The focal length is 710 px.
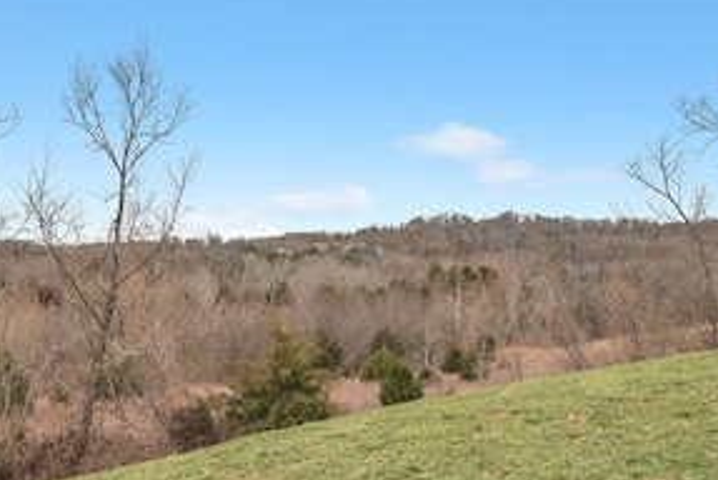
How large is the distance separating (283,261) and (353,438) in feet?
116

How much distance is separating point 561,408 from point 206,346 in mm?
12481

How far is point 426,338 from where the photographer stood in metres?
26.0

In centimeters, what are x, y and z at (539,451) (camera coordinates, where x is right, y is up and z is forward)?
(146, -172, 555)

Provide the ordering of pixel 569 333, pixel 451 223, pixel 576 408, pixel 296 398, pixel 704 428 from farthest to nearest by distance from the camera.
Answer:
pixel 451 223, pixel 569 333, pixel 296 398, pixel 576 408, pixel 704 428

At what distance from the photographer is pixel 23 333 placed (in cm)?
1250

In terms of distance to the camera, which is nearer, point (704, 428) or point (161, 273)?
point (704, 428)

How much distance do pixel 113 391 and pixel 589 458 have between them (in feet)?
30.9

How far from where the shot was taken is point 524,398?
801 centimetres

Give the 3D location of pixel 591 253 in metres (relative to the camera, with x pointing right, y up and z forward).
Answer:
(7.70, -0.55, 23.28)

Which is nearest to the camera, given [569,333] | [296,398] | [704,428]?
[704,428]

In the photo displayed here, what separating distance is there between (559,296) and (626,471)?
16.5 metres

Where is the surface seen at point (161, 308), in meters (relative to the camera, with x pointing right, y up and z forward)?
(-3.91, -1.44, 14.24)

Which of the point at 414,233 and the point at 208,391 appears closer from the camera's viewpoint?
the point at 208,391

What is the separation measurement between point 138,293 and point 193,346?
12.0 feet

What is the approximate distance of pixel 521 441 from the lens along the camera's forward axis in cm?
596

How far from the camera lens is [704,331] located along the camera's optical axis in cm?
1591

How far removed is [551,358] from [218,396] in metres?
10.3

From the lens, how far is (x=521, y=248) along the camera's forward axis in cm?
3384

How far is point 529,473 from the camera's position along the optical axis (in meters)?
4.95

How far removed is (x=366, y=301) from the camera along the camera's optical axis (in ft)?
103

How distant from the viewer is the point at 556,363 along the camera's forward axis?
1944 centimetres
